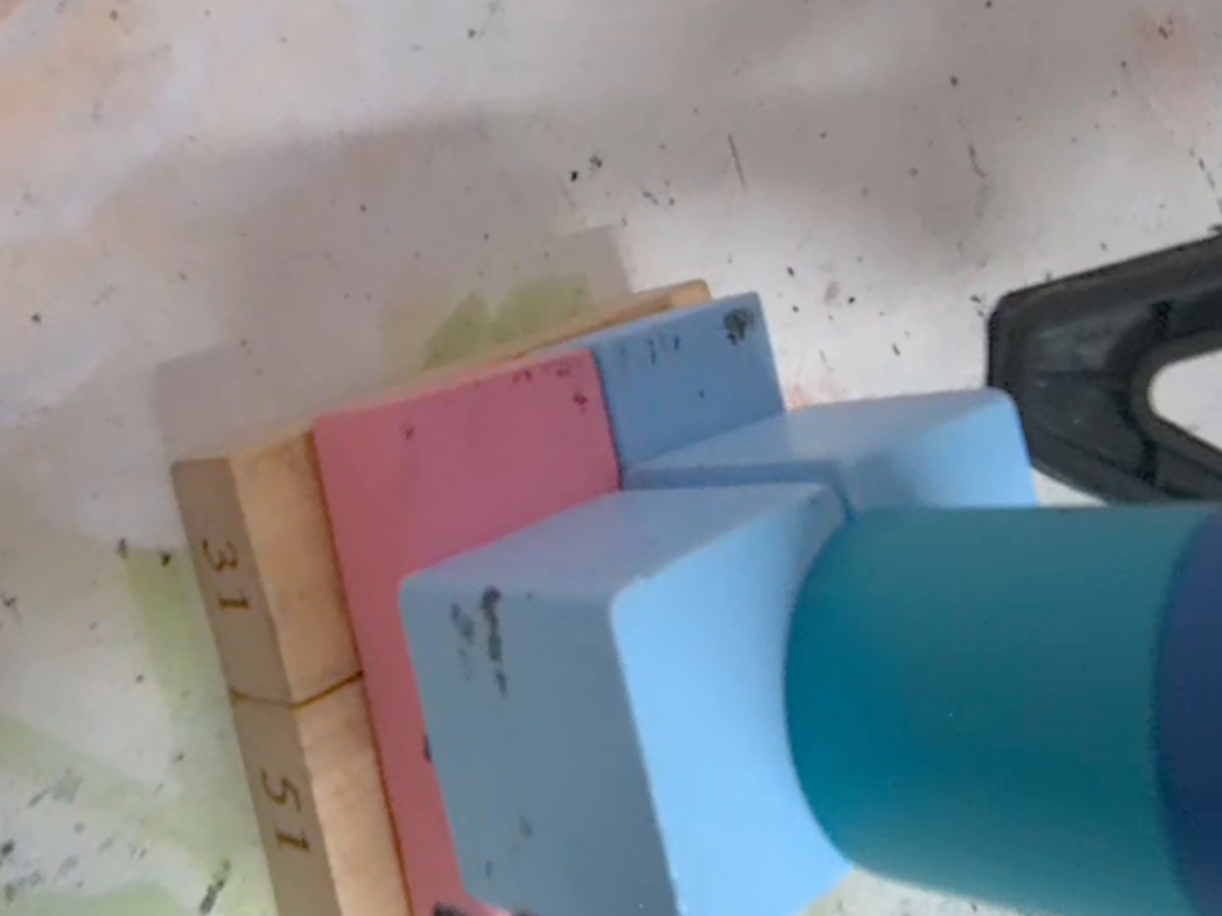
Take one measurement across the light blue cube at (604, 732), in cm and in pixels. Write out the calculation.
Physical span ≈ 3.3 cm
Edges: (427, 734), (787, 731)
Span in pixels = √((787 - 427)² + (734 - 731)²) = 360 px
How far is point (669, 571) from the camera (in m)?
0.10
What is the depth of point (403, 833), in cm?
13.0
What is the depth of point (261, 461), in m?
0.13
